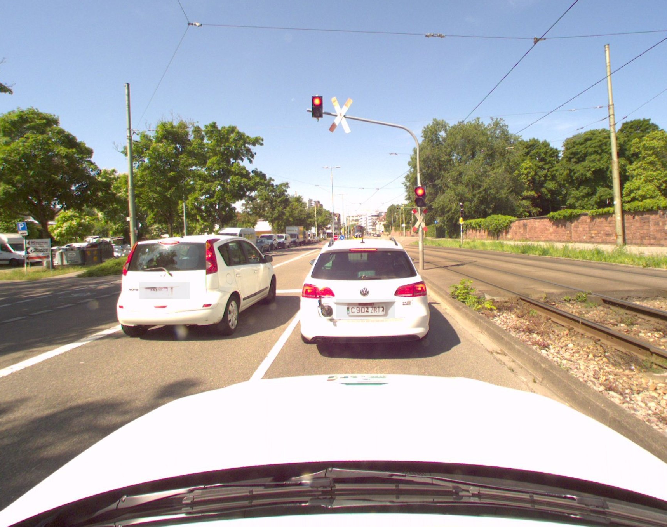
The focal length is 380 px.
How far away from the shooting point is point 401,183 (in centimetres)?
6195

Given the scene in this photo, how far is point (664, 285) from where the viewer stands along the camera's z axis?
7.89 meters

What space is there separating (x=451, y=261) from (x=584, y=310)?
9.38 meters

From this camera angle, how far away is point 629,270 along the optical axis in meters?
10.7

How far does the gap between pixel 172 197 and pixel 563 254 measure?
22263 millimetres

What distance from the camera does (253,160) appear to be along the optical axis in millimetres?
35792

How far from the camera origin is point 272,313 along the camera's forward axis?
7.53m

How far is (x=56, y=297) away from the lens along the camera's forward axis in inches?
472

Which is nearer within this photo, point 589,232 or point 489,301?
point 489,301

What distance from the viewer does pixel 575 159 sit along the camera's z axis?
7307 centimetres

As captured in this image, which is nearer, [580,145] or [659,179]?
[659,179]

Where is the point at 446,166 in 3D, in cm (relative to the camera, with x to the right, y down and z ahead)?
(1748, -1480, 5573)

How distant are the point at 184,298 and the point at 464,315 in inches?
179

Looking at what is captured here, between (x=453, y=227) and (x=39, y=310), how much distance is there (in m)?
50.2

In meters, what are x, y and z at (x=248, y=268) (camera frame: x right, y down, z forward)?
(-1.50, 0.06, 6.86)

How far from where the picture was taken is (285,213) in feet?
182

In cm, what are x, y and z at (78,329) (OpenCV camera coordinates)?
(-434, 108, 682)

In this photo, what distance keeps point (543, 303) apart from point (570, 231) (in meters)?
21.3

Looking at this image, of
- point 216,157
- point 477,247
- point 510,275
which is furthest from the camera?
point 216,157

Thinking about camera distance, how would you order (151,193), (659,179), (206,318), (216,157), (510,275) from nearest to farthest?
(206,318), (510,275), (151,193), (216,157), (659,179)

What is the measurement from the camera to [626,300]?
7551mm

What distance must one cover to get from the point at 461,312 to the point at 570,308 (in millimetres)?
2102

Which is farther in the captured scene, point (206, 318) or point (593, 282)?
point (593, 282)
